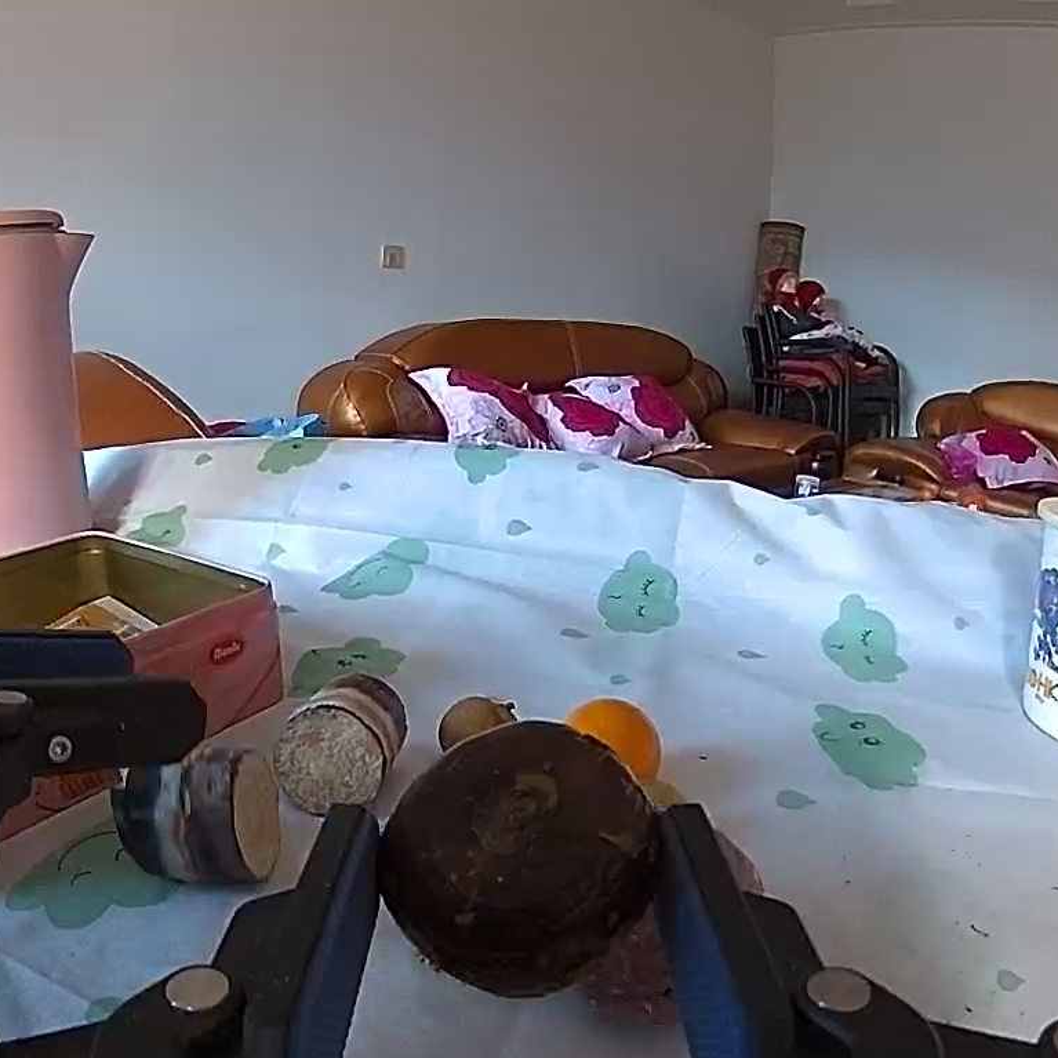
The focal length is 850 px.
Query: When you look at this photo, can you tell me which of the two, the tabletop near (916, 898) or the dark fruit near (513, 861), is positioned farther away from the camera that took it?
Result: tabletop
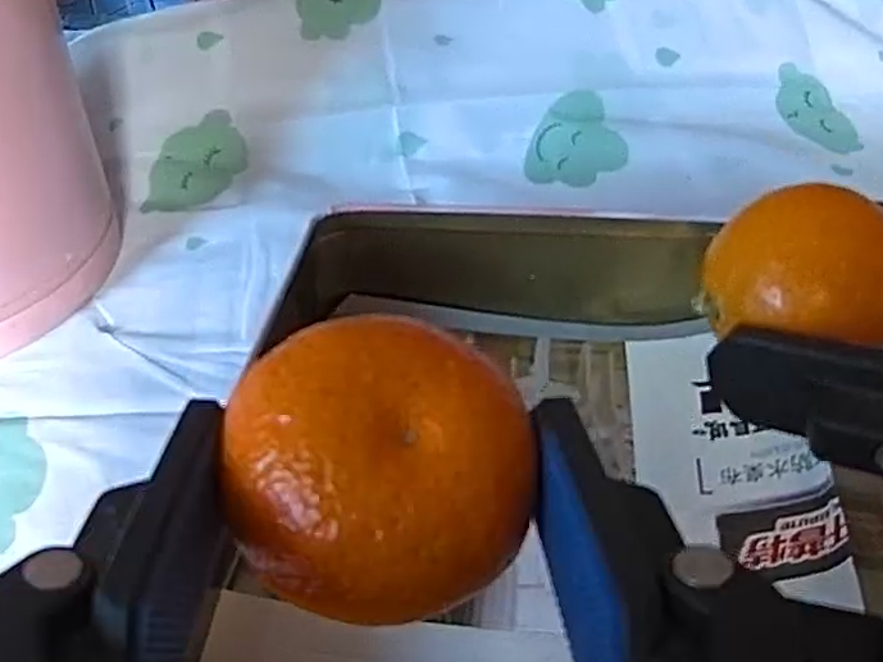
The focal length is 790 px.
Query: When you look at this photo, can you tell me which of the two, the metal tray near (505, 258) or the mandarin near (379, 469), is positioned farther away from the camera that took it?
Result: metal tray
